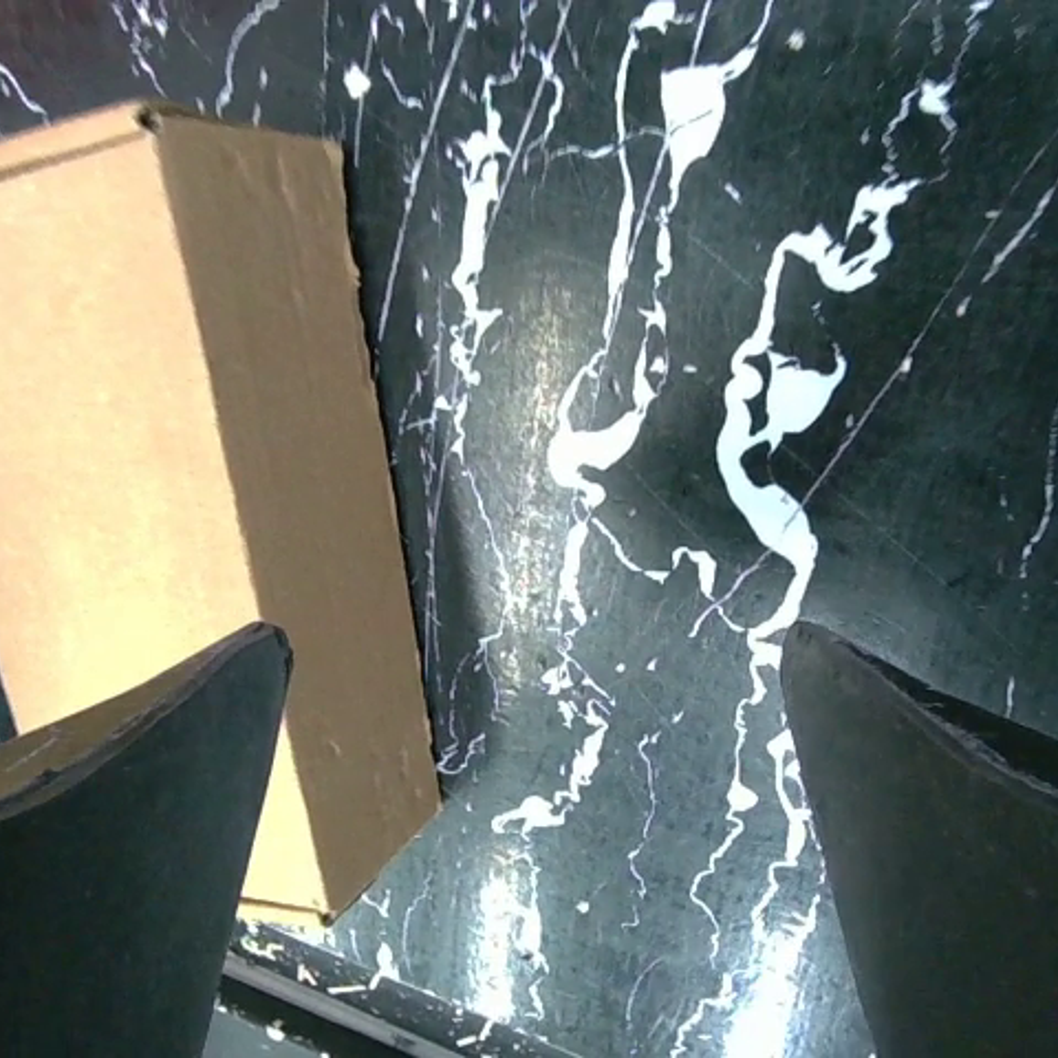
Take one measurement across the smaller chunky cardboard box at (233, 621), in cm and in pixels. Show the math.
Actual size ≈ 17.8 cm
Opposite edges: (78, 119), (325, 917)
Size in the image = √((325 − 78)² + (917 − 119)²) = 835 px
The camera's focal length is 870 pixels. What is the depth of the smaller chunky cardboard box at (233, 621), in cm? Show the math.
Depth = focal length × actual size ÷ size in the image = 870 × 17.8 ÷ 835 = 18.5 cm
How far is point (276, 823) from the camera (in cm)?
19.8
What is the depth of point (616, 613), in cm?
21.1
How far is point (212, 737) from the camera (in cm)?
11.5
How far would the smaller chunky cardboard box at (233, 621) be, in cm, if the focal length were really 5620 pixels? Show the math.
Depth = focal length × actual size ÷ size in the image = 5620 × 17.8 ÷ 835 = 119.8 cm
